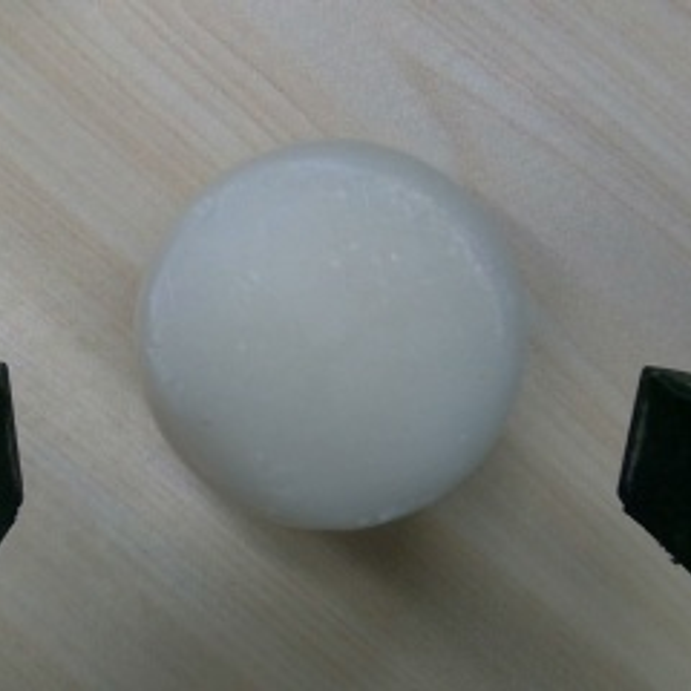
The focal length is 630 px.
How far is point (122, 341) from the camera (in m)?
0.137
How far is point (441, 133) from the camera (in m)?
0.130
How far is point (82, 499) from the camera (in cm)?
13.9
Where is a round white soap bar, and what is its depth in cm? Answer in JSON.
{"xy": [335, 332], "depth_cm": 9.3}
